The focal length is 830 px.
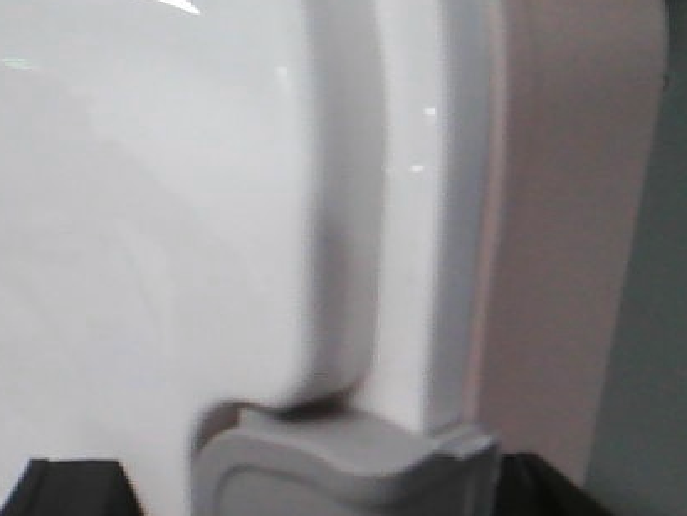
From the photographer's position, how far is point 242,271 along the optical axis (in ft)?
0.29

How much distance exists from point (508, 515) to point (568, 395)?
0.073 ft

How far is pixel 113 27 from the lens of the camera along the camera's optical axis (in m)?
0.09

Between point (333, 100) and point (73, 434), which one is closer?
point (333, 100)

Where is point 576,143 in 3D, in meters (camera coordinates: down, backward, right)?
(-0.012, -0.093, 0.025)

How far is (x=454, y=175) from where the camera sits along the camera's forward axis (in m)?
0.08

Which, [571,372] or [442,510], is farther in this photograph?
[571,372]

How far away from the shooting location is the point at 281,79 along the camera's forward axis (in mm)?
81

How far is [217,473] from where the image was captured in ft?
0.30

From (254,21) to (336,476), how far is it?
0.04m

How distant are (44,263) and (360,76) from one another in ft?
0.18

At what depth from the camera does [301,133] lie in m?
0.08

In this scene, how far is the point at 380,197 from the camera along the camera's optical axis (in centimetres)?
8.5

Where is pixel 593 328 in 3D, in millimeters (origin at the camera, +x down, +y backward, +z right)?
(9, -112, 33)

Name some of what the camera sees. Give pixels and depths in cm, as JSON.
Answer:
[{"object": "white bin", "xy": [73, 163], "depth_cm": 10.0}]

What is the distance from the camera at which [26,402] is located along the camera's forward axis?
0.399ft

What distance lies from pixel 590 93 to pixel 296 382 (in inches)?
1.72
